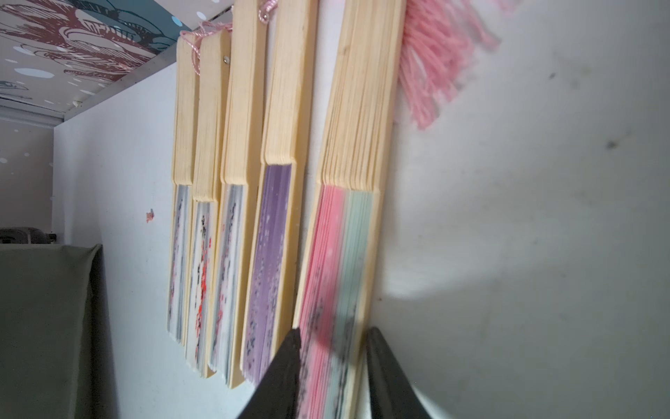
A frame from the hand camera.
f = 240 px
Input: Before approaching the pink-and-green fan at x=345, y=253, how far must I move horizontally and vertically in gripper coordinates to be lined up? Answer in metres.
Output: 0.005 to the right, 0.028 up
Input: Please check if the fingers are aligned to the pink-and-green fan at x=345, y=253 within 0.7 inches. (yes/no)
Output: no
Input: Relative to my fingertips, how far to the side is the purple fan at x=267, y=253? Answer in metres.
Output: 0.034 to the left
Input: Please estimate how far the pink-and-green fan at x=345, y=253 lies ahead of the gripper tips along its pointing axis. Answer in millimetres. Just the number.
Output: 17
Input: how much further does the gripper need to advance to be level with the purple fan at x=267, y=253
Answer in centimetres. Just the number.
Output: 3.6
